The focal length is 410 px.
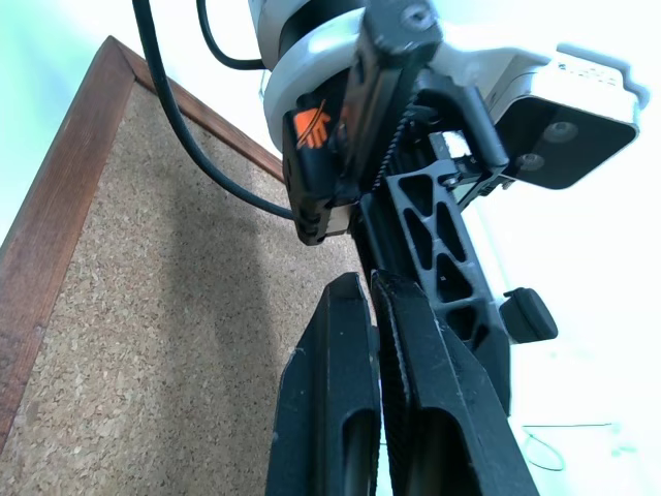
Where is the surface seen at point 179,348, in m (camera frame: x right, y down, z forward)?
(-0.054, 0.038, 0.152)

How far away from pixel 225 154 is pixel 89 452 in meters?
0.158

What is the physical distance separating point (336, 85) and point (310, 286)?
14.0cm

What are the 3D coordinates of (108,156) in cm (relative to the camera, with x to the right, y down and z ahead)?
(-8.8, -3.7, 16.4)

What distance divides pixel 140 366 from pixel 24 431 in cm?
3.7

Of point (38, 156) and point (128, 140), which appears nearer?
point (38, 156)

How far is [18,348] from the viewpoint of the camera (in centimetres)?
11.1

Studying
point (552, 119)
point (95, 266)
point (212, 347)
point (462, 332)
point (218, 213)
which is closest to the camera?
point (462, 332)

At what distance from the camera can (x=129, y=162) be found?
6.76 inches

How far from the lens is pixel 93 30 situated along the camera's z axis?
0.606ft

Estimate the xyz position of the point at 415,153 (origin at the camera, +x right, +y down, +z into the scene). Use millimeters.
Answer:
(26, -27, 117)

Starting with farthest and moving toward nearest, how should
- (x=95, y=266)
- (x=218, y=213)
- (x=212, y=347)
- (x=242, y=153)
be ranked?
(x=242, y=153) > (x=218, y=213) > (x=212, y=347) > (x=95, y=266)

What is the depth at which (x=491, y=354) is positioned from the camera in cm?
9.4

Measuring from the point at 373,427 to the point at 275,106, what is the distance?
0.095 metres

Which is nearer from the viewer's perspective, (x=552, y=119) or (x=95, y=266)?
(x=552, y=119)

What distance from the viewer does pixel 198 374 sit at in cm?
15.4

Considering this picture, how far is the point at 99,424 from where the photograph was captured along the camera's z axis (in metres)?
0.120

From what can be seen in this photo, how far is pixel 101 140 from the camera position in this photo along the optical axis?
16.3 centimetres

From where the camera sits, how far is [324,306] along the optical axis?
0.081 m

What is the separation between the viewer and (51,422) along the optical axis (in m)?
0.111

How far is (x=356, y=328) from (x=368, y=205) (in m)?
0.051

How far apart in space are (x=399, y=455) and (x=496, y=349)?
0.041 metres

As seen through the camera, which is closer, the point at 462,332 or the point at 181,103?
the point at 462,332
